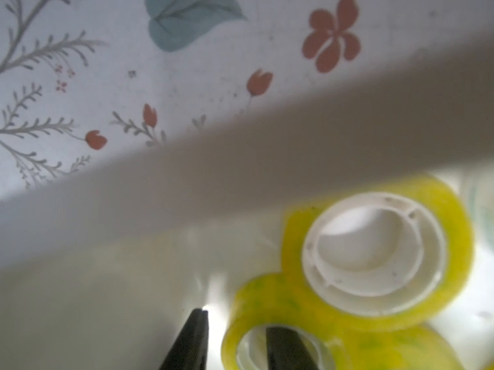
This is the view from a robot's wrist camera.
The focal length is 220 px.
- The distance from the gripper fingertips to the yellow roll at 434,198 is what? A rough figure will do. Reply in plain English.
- The distance from the fingertips to the yellow roll at 434,198 is 8 cm.
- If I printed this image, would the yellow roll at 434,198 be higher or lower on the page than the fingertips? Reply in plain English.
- The yellow roll at 434,198 is higher in the image.
